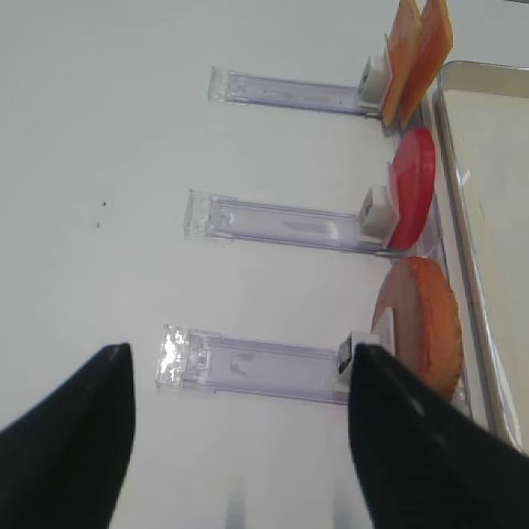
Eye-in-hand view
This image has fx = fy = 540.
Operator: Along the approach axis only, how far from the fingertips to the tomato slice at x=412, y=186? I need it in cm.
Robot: 22.8 centimetres.
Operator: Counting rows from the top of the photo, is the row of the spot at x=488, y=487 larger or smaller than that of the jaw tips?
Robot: Larger.
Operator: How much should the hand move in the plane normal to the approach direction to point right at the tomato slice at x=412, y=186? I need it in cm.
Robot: Right: 11.1 centimetres, down: 2.3 centimetres.
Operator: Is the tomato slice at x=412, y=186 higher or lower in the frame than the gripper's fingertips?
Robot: Higher.
